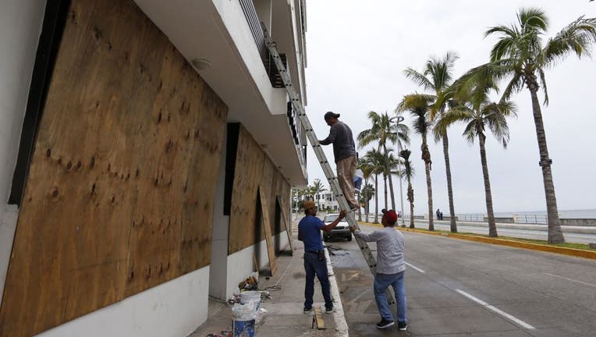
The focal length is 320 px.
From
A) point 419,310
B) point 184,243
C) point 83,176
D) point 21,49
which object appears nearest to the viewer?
point 21,49

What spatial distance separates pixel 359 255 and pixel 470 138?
43.1 feet

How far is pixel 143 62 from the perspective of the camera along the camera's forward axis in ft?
11.5

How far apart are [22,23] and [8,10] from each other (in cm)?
11

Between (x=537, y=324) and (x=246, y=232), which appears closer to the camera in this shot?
(x=537, y=324)

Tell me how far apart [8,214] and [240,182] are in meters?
5.83

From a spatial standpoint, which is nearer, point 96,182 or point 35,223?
point 35,223

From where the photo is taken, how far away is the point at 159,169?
13.3 ft

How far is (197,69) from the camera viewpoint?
16.0 ft

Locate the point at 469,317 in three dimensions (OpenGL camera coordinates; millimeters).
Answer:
(2949, -2573, -5578)

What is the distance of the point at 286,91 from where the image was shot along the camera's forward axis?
7441 mm

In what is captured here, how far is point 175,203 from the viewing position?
450 centimetres

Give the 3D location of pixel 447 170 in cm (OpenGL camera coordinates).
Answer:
(1146, -15, -2484)

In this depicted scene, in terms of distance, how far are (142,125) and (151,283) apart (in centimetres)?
190

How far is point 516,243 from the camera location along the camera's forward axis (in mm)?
15102

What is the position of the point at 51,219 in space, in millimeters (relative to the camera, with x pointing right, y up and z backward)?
(-1827, -378, -2396)

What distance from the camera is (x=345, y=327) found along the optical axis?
5.00 metres

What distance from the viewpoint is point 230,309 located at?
6.35 metres

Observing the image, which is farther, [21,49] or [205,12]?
[205,12]

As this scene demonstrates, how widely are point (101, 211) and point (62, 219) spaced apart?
19.3 inches

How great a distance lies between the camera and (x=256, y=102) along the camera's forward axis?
6398mm

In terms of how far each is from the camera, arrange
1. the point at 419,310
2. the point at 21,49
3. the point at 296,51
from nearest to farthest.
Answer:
the point at 21,49, the point at 419,310, the point at 296,51

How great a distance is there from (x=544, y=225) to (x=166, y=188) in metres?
35.0
